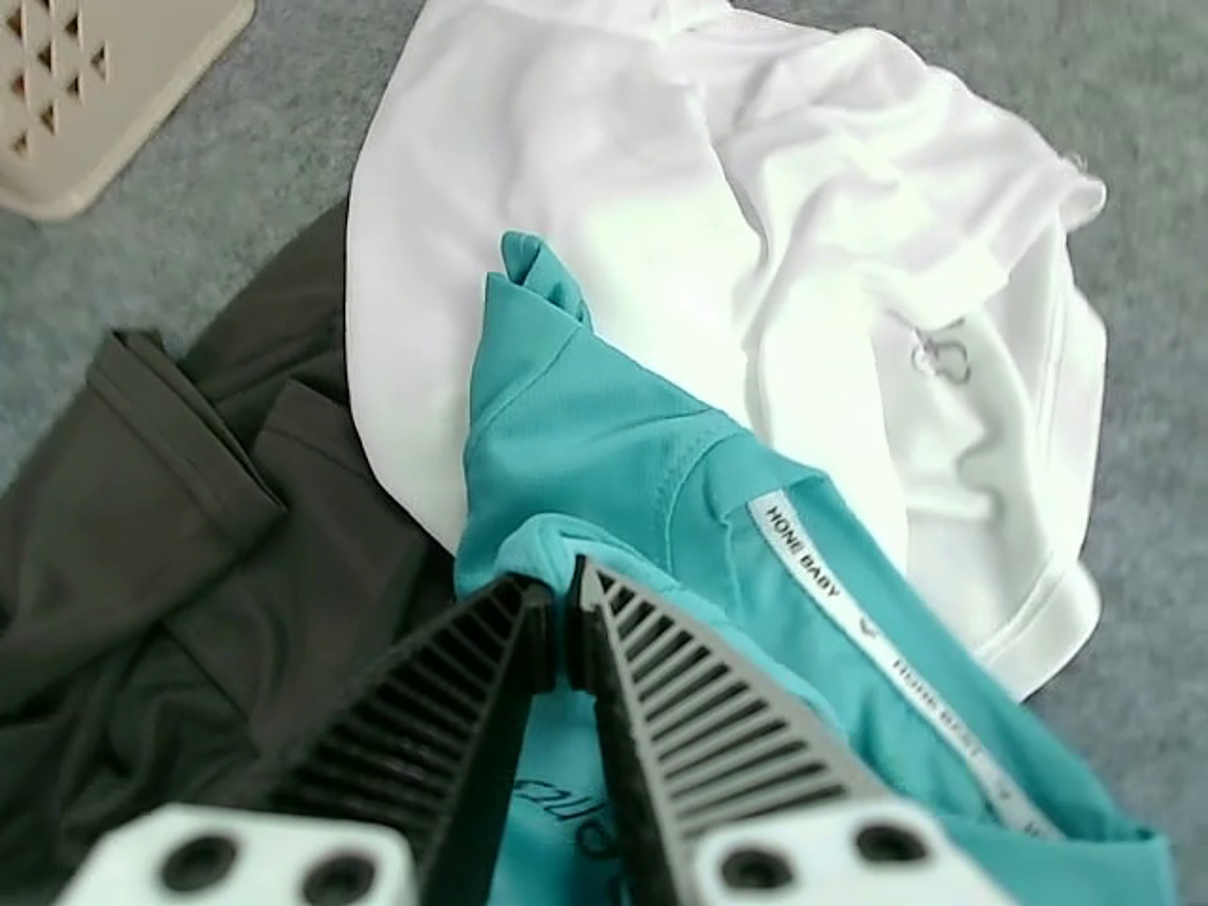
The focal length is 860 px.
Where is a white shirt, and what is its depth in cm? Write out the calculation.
Position in the image: (774, 199)
Edges: (352, 209), (1099, 402)
Apparent size = sqrt((1099 - 352)^2 + (402 - 209)^2) = 772 px
True size ≈ 23.6 cm
Distance = focal length * true size / apparent size = 860 * 23.6 / 772 = 26.3 cm
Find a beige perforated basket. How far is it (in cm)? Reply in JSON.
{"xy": [95, 70], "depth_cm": 28.7}
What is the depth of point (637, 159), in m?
0.280
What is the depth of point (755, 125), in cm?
28.7
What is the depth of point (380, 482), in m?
0.247
